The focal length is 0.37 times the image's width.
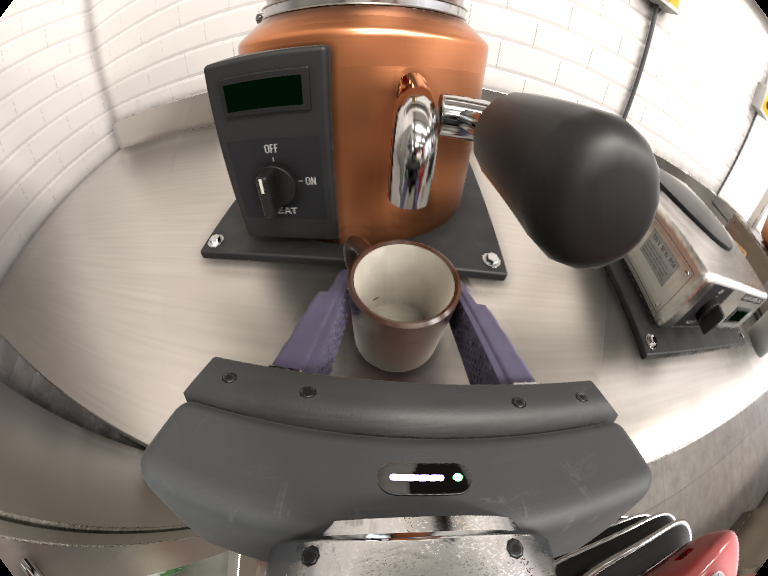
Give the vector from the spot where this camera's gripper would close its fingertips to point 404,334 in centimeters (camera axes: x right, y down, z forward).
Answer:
(-0.1, 2.4, -5.7)

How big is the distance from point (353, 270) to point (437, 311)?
2.84 inches

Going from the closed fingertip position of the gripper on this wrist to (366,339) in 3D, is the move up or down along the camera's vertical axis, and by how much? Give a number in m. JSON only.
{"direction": "down", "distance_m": 0.031}

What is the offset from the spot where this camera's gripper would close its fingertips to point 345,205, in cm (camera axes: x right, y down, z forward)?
(-4.5, -7.1, 2.6)

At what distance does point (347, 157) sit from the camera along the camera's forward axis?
7.84 inches

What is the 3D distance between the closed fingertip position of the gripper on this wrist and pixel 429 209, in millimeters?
98

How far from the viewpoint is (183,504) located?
36 millimetres

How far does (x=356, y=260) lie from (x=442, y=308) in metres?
0.067

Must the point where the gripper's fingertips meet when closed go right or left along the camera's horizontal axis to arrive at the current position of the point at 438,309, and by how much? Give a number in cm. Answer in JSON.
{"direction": "right", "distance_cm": 2.7}

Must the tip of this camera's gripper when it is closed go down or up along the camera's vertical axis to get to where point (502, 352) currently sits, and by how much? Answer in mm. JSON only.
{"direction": "down", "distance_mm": 27}

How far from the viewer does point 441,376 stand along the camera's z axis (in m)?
0.202

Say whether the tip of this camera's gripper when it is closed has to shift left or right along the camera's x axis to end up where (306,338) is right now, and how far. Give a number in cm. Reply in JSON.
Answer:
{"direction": "left", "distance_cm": 4.4}

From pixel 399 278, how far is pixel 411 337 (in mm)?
67

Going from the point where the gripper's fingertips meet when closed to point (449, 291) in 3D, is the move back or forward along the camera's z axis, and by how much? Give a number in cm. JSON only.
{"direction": "back", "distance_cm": 3.2}

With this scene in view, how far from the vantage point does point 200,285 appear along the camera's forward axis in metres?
0.244

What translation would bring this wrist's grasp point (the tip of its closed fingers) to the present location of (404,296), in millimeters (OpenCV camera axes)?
(4, 6, 18)

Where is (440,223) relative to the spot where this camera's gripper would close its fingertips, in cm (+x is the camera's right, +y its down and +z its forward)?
(4.8, -6.9, 8.3)

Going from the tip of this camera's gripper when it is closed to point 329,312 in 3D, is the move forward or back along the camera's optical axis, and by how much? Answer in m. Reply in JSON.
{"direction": "back", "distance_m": 0.071}

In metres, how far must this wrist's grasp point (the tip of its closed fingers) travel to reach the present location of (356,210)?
0.083

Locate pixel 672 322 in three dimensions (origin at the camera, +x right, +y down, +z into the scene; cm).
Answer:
(33.0, 3.9, 20.1)
